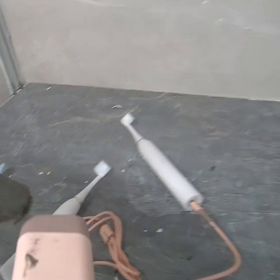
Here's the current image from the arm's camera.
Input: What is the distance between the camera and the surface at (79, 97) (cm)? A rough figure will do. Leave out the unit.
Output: 63
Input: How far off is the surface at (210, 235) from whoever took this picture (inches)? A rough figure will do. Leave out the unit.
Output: 14
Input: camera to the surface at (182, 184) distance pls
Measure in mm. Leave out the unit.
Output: 383
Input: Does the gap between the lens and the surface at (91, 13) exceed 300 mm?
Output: Yes.
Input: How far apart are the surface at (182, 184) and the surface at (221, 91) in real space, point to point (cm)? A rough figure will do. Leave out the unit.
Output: 24
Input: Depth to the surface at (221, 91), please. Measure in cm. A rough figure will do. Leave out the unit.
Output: 57
